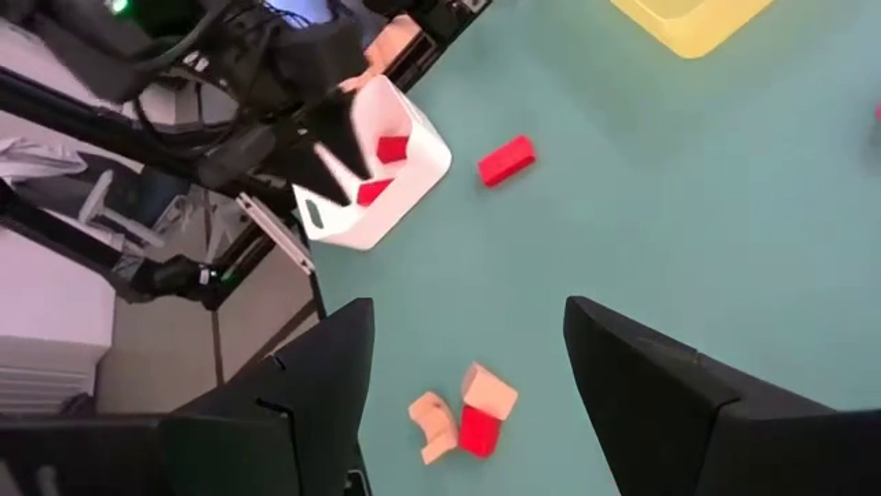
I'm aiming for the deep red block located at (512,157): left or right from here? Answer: right
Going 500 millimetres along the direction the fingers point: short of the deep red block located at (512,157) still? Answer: no
